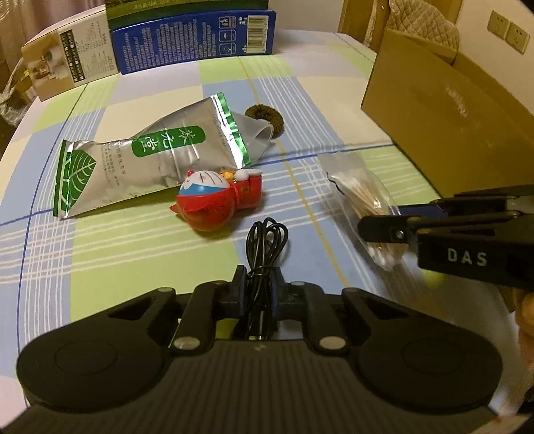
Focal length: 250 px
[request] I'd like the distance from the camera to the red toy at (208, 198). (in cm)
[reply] 16.8 cm
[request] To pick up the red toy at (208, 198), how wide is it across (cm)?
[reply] 4.2 cm
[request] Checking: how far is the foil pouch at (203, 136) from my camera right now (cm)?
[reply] 20.1 cm
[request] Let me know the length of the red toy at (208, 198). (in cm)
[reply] 6.4 cm
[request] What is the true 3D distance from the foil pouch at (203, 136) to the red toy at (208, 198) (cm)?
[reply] 6.5 cm
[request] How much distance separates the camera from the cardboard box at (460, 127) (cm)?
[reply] 17.7 cm
